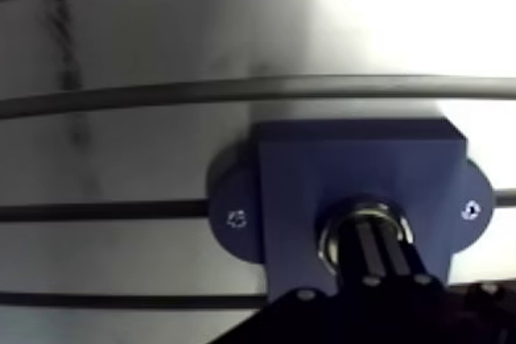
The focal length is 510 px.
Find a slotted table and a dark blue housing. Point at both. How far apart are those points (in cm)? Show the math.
Slotted table: at (123, 102), depth ≈ 19.5 cm
Dark blue housing: at (294, 194), depth ≈ 18.1 cm
Difference across the image ≈ 7.8 cm
Depth difference = 19.5 − 18.1 = 1.4 cm
Straight-line distance = √(difference across the image² + depth difference²) = √(7.8² + 1.4²) = 7.9 cm
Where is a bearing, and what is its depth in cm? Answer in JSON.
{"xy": [330, 236], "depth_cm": 18.2}
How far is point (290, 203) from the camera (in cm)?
18.3
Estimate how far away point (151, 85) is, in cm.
19.4
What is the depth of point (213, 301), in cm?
23.9
